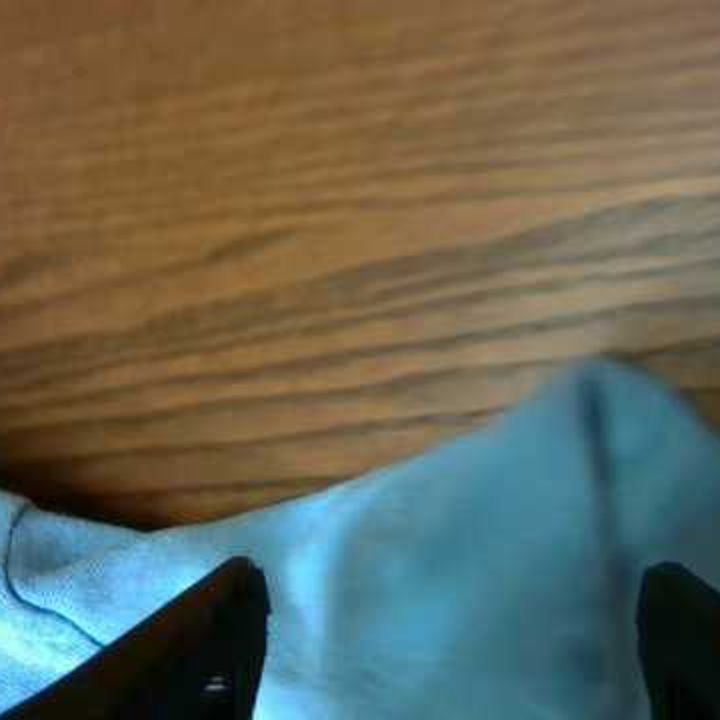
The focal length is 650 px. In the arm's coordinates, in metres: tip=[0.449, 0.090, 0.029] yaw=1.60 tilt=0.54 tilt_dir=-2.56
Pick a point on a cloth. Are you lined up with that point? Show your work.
Cloth: pixel (453, 569)
Going straight down, the gripper lands at: (499, 542)
Gap right in the picture ≈ -0.008 m
Gap up in the picture ≈ -0.006 m
Picture right, in the arm's axes = (cos(yaw), sin(yaw)) = (cos(1.60), sin(1.60)) = (-0.029, 1.000)
Picture up, in the arm's axes = (-sin(yaw), cos(yaw)) = (-1.000, -0.029)
Move = gap right · picture right + gap up · picture up = -0.008 · (-0.029, 1.000) + (-0.006) · (-1.000, -0.029) = (0.006, -0.008) m
Target = tip + move = (0.449, 0.090) + (0.006, -0.008) = (0.455, 0.082) m
Distance to move = √(0.006² + (-0.008)²) = 0.010 m
Lined up (within 0.02 m)? 0.010 < 0.02, so yes
